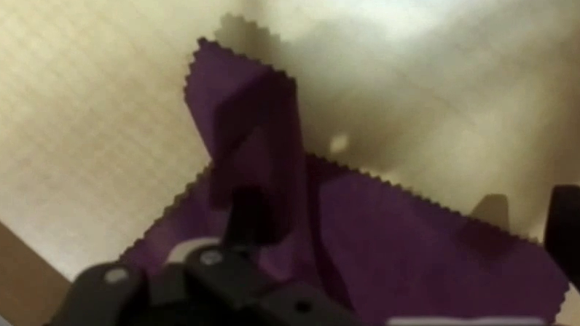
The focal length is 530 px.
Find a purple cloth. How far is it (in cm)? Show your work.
Position in the image: (406, 259)
Opposite edges: (210, 167), (564, 293)
Size in pixels = sqrt((564 - 210)**2 + (293 - 167)**2) = 376 px
Real size ~ 13.1 cm
Depth = focal length * real size / size in pixels = 530 * 13.1 / 376 = 18.5 cm
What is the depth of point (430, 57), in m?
0.170
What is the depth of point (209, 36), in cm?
16.0
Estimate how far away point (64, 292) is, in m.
0.166
